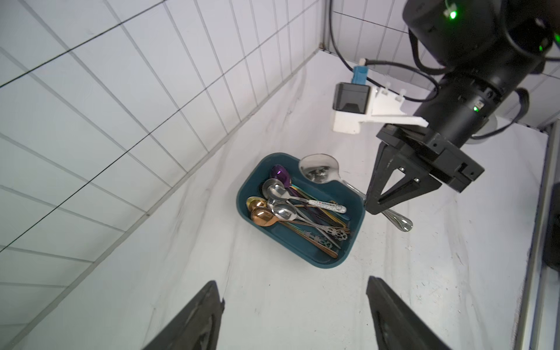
camera depth of the spot at 437,155 (centimeters) = 16.6
depth of the spot at 378,165 (centimeters) = 20.2
the spot at 498,252 distance to camera (centimeters) = 38.1
proximity winner the spot at 299,128 vs the spot at 467,286 = spot at 467,286
viewer distance to the spot at 500,300 (centimeters) = 34.6
the spot at 297,279 distance from lens (centimeters) = 38.1
